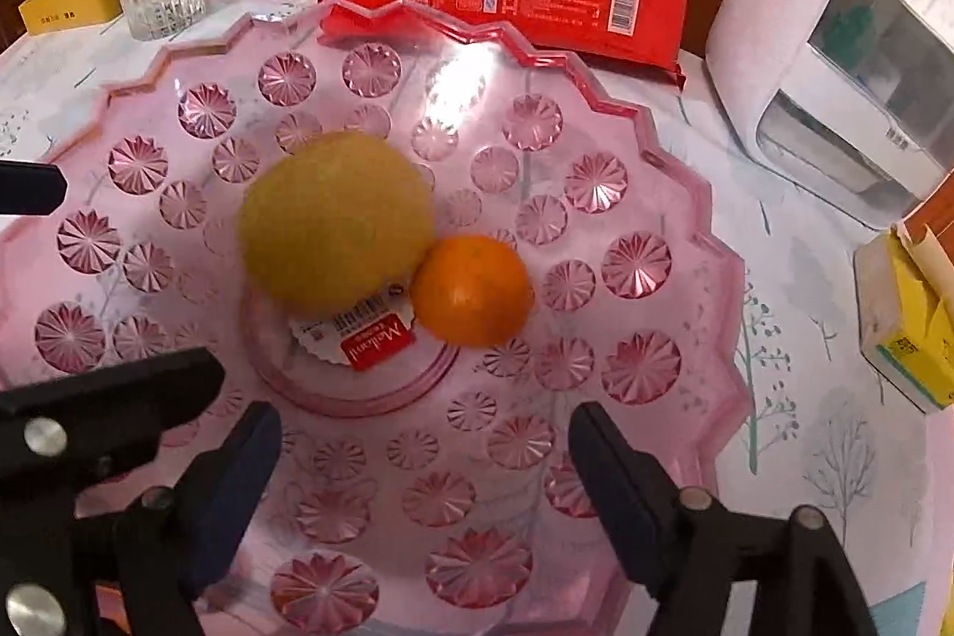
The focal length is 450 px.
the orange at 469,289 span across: 4.3 cm
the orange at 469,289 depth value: 15.2 cm
